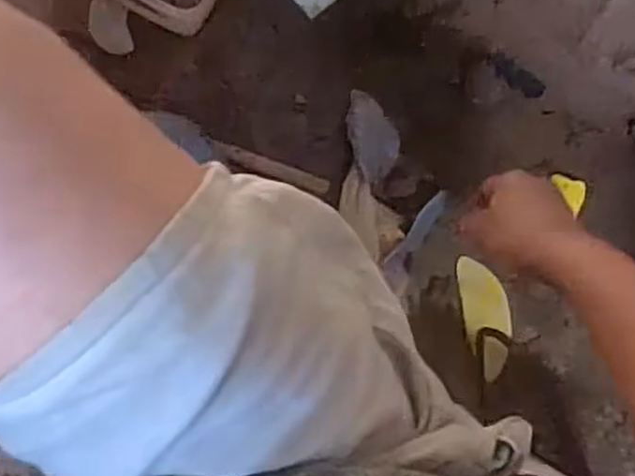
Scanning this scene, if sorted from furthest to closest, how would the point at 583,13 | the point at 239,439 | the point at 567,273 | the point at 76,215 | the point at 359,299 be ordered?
the point at 583,13, the point at 567,273, the point at 359,299, the point at 239,439, the point at 76,215

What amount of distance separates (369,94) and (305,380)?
18.55 inches

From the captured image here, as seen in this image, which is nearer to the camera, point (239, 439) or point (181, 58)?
point (239, 439)

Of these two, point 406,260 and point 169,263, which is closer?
point 169,263

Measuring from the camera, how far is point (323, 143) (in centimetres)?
74.7

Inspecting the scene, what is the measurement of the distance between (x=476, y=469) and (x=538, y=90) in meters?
0.48

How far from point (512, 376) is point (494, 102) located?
282mm

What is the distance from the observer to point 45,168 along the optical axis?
27.5 cm

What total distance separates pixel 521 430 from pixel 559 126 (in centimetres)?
43.0

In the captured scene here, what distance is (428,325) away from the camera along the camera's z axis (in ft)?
2.57

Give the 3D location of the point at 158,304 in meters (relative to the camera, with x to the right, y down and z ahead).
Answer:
(-0.064, 0.026, 0.294)

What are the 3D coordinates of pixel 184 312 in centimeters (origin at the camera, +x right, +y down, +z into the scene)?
(-5.4, 3.0, 29.8)

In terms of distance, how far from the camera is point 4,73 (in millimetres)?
273

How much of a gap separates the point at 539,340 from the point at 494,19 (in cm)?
32.9

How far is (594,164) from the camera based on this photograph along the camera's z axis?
31.40 inches

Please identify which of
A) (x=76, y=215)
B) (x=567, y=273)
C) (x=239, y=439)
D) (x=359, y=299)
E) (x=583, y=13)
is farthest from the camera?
(x=583, y=13)

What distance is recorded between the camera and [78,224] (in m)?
0.28

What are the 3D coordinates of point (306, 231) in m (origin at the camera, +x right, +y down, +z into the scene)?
(-0.006, -0.004, 0.409)

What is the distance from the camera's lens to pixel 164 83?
72.9 cm

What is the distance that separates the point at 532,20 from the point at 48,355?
1.978ft

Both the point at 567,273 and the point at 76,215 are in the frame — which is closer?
the point at 76,215

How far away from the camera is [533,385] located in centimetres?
78.1

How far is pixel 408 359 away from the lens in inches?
17.11
